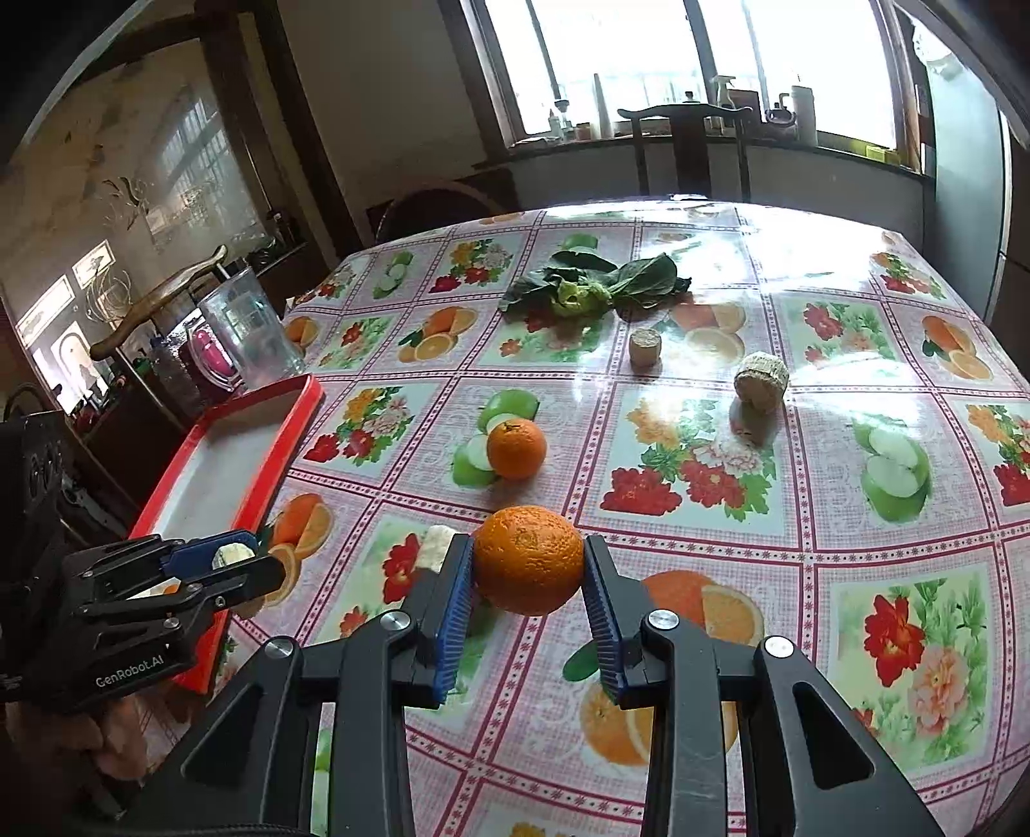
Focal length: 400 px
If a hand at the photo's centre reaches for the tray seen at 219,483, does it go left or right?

left

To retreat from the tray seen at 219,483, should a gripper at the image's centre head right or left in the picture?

right

